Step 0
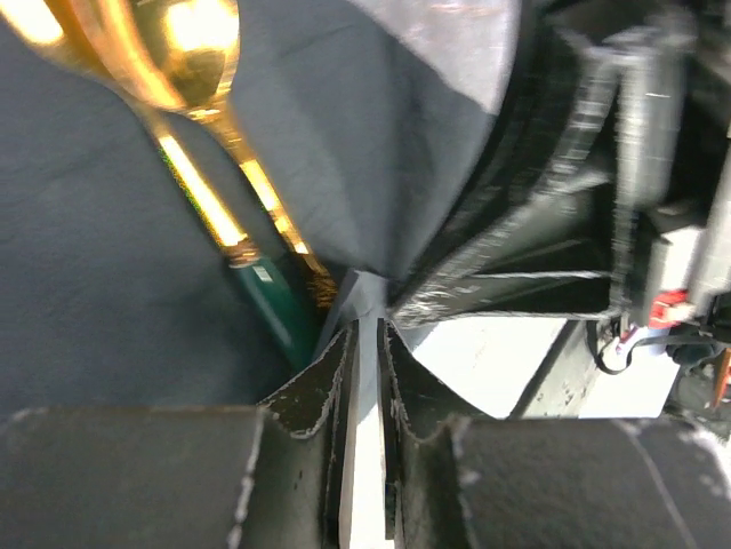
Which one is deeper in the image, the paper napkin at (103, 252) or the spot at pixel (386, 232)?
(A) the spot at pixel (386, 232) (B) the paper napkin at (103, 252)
A
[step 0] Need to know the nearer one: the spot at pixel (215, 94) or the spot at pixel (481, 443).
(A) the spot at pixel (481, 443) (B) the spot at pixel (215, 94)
A
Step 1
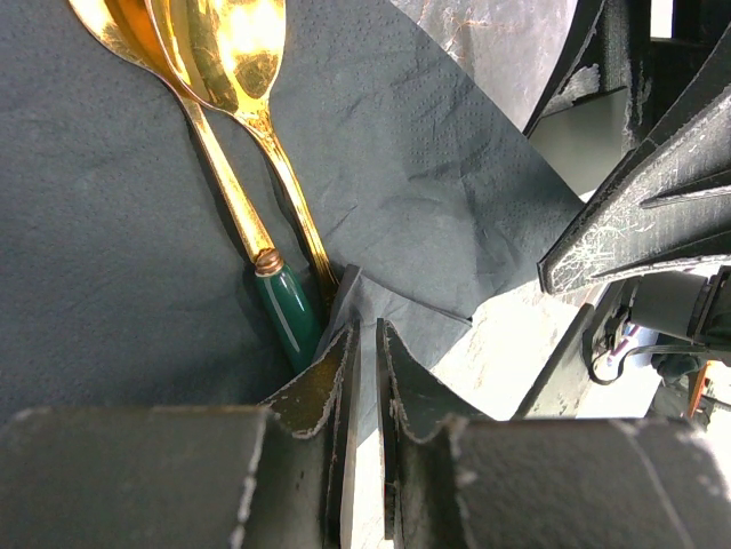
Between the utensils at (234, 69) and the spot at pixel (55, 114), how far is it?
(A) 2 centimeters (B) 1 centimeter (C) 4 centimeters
C
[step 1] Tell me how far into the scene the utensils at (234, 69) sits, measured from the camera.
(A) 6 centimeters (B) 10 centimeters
B
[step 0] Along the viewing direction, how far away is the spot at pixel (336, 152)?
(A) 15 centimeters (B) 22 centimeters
A
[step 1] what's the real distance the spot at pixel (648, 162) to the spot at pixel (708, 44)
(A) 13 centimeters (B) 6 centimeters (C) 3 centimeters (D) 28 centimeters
B
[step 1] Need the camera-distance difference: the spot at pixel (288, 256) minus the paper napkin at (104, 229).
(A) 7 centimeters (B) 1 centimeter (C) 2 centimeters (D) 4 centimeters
D
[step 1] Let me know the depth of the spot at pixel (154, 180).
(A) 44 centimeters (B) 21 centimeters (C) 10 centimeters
C
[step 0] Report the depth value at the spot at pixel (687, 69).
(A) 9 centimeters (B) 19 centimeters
A
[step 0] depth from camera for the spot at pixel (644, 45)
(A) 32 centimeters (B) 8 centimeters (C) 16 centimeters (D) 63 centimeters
B
